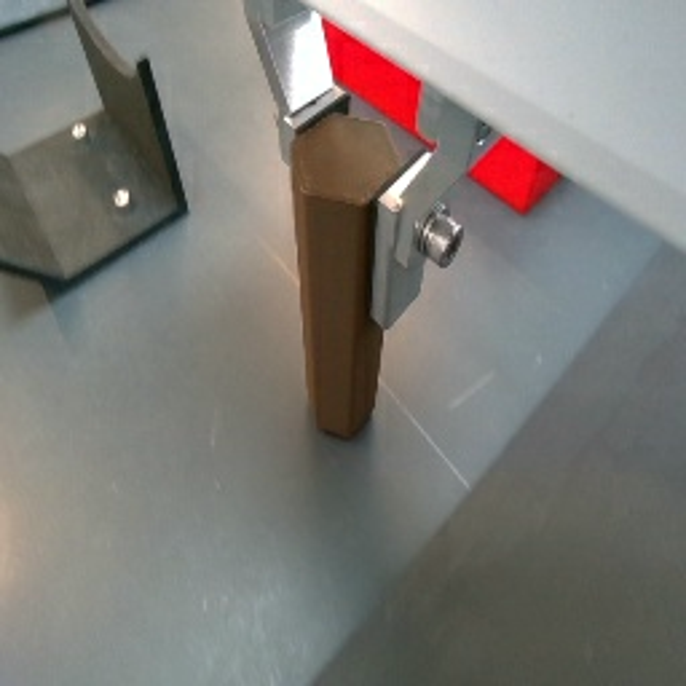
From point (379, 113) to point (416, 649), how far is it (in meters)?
0.278

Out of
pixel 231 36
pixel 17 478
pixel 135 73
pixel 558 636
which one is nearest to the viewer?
pixel 558 636

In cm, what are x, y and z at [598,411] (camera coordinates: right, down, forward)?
(10.3, 2.0, 16.2)

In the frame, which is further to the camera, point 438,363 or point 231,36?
point 231,36

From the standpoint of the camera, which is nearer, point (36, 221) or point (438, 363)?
point (438, 363)

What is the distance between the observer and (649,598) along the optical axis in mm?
101

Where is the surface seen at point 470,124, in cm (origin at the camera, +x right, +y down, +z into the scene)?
(3.1, -3.7, 9.4)

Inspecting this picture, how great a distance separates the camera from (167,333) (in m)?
0.223

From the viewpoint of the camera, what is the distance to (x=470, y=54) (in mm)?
72

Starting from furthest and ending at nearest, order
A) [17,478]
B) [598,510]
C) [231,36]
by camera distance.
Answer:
[231,36] > [17,478] > [598,510]

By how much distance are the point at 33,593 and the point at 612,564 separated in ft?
0.669

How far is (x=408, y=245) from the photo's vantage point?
11.8cm

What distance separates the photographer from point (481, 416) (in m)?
0.197

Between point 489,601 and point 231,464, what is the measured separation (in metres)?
0.113

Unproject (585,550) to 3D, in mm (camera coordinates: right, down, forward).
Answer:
(73, 45, 121)

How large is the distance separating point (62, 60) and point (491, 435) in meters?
0.422

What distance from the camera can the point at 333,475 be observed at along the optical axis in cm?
18.5

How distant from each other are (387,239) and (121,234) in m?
0.196

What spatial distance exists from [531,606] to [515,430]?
0.086 m

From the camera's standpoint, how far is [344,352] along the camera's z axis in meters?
0.155

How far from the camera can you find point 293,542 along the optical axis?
0.564 ft

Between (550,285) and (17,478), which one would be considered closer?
(17,478)

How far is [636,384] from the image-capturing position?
0.530 feet
